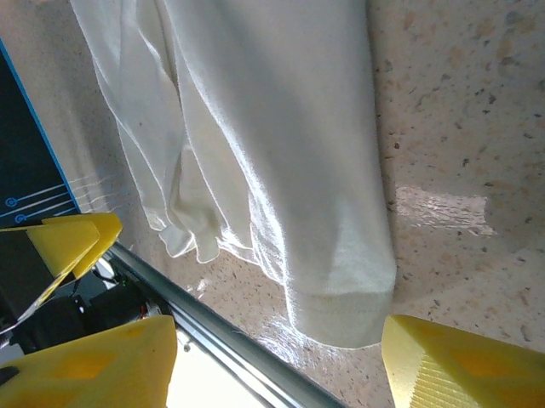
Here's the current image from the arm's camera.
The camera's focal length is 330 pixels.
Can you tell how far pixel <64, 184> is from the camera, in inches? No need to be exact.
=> 27
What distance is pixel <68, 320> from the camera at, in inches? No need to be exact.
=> 17
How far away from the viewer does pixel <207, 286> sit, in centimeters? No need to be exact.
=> 30
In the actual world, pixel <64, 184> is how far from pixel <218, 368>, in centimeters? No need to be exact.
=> 54
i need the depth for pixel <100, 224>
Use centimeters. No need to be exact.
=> 28
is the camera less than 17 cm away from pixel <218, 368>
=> nope
